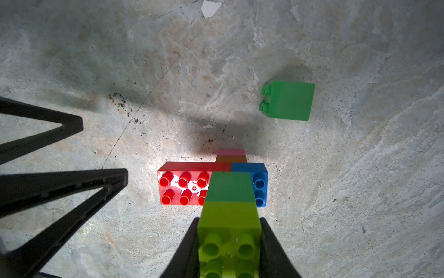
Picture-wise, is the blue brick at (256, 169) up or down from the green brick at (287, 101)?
down
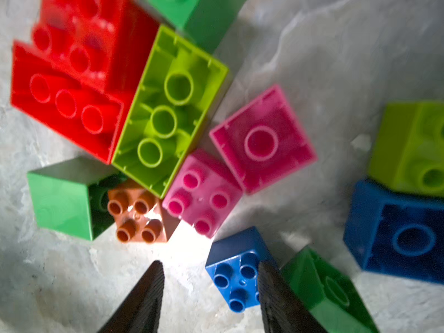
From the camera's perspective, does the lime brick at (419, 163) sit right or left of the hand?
right
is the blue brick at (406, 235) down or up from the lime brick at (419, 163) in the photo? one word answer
down
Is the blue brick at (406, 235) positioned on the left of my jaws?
No.
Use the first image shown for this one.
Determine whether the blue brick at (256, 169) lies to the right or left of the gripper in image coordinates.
right
